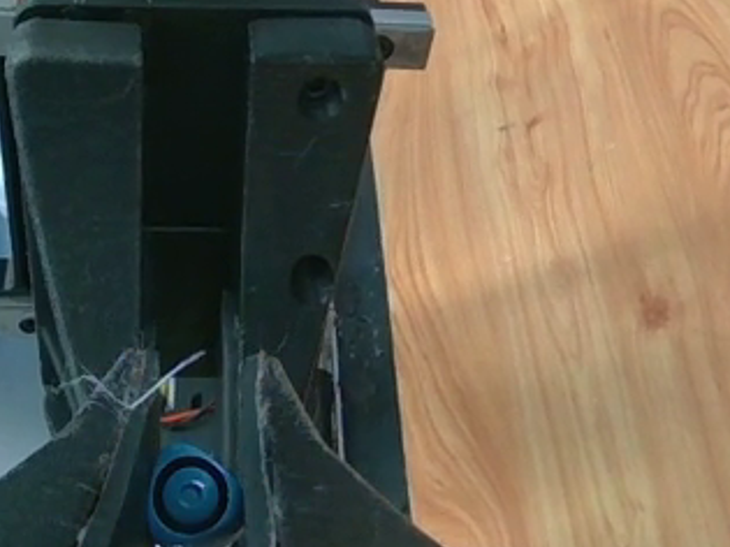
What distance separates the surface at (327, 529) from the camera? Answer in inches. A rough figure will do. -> 3 in
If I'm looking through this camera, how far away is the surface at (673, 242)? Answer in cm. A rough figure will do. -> 44 cm
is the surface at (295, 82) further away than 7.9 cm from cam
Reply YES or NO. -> YES
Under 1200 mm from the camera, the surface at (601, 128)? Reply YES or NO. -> YES
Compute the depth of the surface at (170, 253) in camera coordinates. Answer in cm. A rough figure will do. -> 19 cm
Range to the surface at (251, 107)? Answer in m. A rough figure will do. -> 0.16 m
